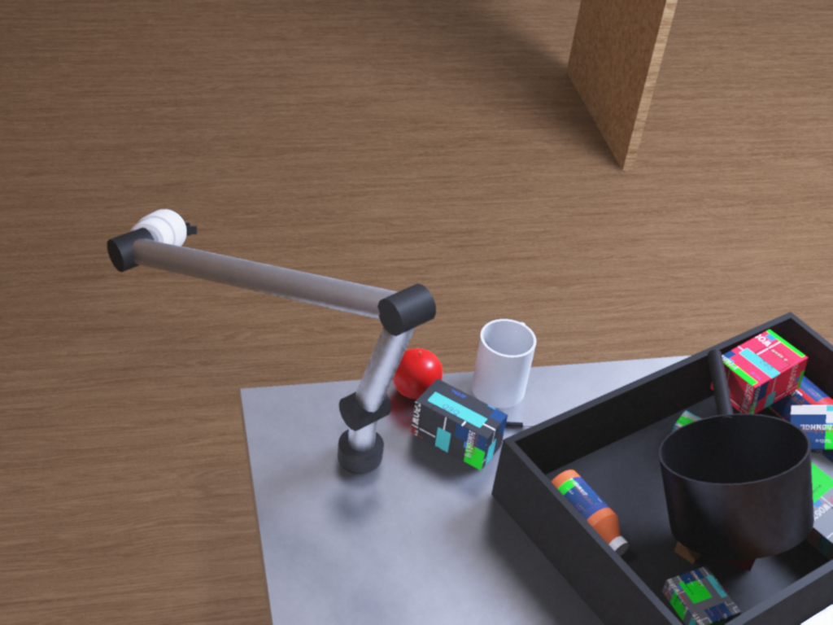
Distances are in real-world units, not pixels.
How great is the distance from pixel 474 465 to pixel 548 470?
11.2 centimetres

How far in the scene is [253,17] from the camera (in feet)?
13.59

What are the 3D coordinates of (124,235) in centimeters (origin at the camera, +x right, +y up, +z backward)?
(-43.4, 11.4, -180.5)

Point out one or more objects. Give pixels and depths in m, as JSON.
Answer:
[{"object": "mug", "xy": [500, 370], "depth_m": 1.886}]

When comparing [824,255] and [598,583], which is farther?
[824,255]

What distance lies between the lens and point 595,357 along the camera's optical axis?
301.6 cm

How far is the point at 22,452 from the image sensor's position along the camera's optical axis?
260.1 cm

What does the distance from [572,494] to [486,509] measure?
0.430 ft

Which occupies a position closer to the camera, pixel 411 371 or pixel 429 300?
pixel 429 300

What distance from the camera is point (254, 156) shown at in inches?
138.57

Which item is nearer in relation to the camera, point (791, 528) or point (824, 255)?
point (791, 528)

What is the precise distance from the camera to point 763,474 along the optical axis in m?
1.75

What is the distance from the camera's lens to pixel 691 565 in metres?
1.74

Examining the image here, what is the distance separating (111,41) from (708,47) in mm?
2063

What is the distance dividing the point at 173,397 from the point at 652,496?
131.2 cm

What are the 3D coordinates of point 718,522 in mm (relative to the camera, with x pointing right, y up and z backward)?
(395, -274, -1584)

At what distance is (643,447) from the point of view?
6.236ft

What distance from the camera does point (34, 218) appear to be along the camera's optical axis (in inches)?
126.12
